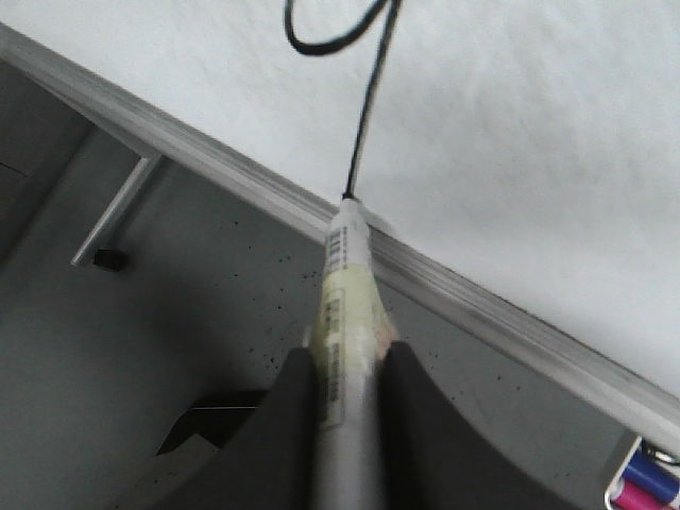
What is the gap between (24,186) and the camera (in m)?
1.19

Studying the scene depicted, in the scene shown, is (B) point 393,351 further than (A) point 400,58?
No

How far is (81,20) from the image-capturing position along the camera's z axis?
0.23 m

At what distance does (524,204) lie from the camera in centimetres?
16.3

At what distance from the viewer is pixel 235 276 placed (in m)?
1.15

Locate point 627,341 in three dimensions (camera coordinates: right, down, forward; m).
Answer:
(0.091, 0.031, 0.168)

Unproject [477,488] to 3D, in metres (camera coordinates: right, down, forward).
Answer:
(0.017, 0.031, 0.066)

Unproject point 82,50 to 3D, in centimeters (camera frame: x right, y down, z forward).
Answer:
(-12.0, -8.9, 24.1)

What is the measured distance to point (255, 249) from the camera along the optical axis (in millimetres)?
1158

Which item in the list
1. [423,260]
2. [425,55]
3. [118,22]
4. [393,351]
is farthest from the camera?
[118,22]

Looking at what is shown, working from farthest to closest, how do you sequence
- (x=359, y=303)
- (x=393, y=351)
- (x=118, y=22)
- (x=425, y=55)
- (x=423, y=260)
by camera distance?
1. (x=118, y=22)
2. (x=423, y=260)
3. (x=425, y=55)
4. (x=359, y=303)
5. (x=393, y=351)

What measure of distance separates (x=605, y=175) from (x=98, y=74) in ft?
0.72

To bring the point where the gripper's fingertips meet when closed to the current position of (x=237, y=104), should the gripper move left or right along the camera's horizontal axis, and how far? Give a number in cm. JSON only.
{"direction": "left", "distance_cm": 4.3}

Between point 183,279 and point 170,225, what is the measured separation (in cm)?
13.4

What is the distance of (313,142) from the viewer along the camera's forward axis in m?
0.20

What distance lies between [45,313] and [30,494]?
39.0 centimetres

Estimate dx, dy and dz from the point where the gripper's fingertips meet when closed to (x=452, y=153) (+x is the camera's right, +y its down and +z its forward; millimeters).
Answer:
(34, -61, 50)

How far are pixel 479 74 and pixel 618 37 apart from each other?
36 mm

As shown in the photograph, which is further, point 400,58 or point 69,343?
point 69,343

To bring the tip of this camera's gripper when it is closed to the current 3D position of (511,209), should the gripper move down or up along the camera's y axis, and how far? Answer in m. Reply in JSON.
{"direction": "up", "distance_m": 0.043}

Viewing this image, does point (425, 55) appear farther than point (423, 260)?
No

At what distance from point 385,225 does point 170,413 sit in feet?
3.44

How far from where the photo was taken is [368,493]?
8.8 centimetres

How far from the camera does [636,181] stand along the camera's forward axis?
142mm

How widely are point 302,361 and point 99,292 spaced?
1.24 m

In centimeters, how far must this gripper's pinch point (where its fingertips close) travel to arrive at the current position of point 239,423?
87.2

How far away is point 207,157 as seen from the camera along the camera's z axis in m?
0.23
